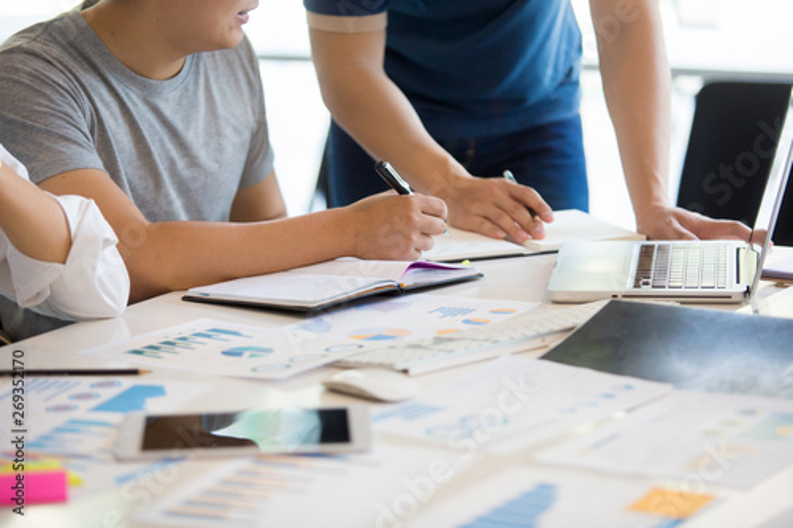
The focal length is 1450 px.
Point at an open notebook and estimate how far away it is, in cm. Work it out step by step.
Location: (332, 284)
Endpoints: (183, 297), (478, 271)
Span in the image = sqrt((478 - 183)**2 + (297 - 271)**2) = 296 px
Actual span ~ 26.0 cm
Depth = focal length * actual span / span in the image = 1450 * 26.0 / 296 = 127.4 cm
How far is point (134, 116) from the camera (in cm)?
149.7
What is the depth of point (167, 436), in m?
0.93
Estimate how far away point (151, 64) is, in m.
1.51
